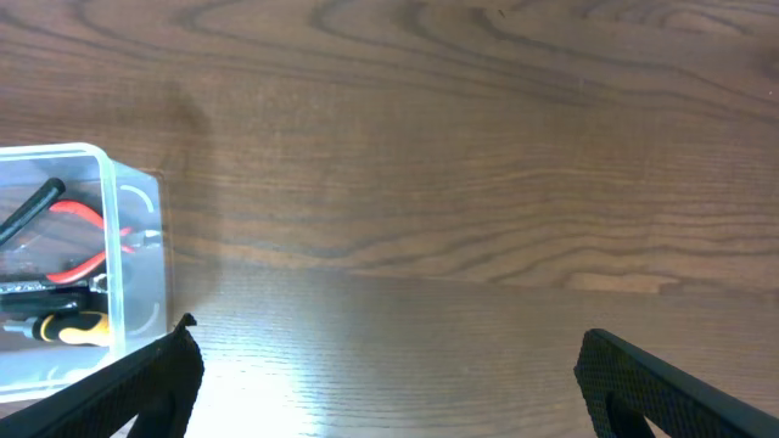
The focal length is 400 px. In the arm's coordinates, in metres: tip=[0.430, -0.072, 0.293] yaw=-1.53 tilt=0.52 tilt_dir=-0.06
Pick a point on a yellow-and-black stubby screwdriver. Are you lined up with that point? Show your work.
Yellow-and-black stubby screwdriver: pixel (79, 327)
Going straight down, the gripper lands at: (370, 278)
Error right in the image ≈ -0.260 m
Error up in the image ≈ -0.043 m
Image right, in the arm's axes = (cos(yaw), sin(yaw)) = (cos(-1.53), sin(-1.53)) = (0.041, -0.999)
Image up, in the arm's axes = (-sin(yaw), cos(yaw)) = (0.999, 0.041)
Move = error right × image right + error up × image up = -0.260 × (0.041, -0.999) + (-0.043) × (0.999, 0.041) = (-0.054, 0.258) m
Target = tip + move = (0.430, -0.072) + (-0.054, 0.258) = (0.376, 0.186) m
Distance to move = √((-0.054)² + 0.258²) = 0.264 m
Lined up (within 0.02 m)? 0.264 ≥ 0.02, so no
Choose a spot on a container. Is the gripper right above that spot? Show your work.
Container: pixel (57, 241)
Going straight down, the gripper lands at: (370, 278)
Error right in the image ≈ -0.310 m
Error up in the image ≈ 0.035 m
Image right, in the arm's axes = (cos(yaw), sin(yaw)) = (cos(-1.53), sin(-1.53)) = (0.041, -0.999)
Image up, in the arm's axes = (-sin(yaw), cos(yaw)) = (0.999, 0.041)
Move = error right × image right + error up × image up = -0.310 × (0.041, -0.999) + 0.035 × (0.999, 0.041) = (0.022, 0.311) m
Target = tip + move = (0.430, -0.072) + (0.022, 0.311) = (0.452, 0.239) m
Distance to move = √(0.022² + 0.311²) = 0.312 m
Lined up (within 0.02 m)? 0.312 ≥ 0.02, so no
